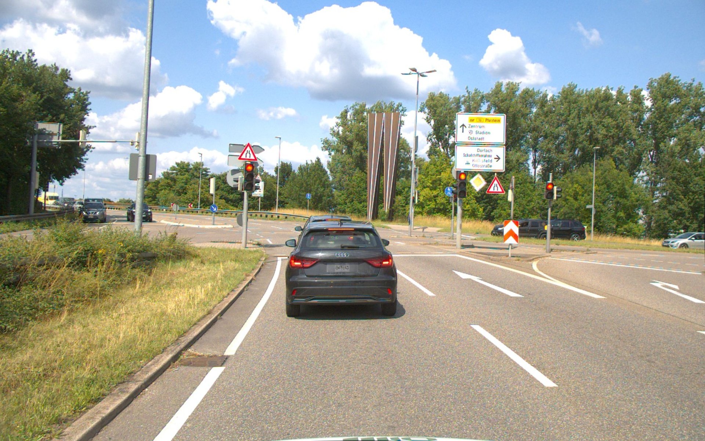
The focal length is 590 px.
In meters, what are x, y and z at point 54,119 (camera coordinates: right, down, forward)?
(-23.01, -6.98, 44.90)

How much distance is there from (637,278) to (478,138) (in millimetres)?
11622

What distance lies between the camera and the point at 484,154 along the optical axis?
87.3 feet

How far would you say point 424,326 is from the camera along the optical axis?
829 cm

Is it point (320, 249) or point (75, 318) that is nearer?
point (75, 318)

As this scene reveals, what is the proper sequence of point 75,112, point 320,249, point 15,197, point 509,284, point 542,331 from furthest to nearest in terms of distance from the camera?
point 75,112 → point 15,197 → point 509,284 → point 320,249 → point 542,331

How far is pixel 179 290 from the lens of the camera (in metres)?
10.2

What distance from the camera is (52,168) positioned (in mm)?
60867

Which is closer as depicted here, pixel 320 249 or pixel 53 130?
pixel 320 249

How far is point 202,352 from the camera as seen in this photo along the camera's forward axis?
22.0 ft

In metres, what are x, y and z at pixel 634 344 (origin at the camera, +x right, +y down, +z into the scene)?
(3.41, 1.50, 7.32)

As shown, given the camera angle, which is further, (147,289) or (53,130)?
(53,130)

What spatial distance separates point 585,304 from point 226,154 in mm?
17258

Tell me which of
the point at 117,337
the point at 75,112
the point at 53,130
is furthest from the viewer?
the point at 75,112

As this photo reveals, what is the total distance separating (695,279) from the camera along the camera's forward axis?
57.7 feet

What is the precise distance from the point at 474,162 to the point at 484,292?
1532 cm

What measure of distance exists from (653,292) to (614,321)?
15.3ft

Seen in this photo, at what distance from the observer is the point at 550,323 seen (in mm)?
8694

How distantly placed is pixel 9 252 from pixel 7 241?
1382 mm

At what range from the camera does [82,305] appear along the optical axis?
7.49 m

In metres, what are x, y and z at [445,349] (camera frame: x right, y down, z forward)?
(1.00, 1.45, 6.79)

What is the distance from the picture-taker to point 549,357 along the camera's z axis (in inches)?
255

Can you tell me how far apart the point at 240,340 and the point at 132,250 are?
540cm
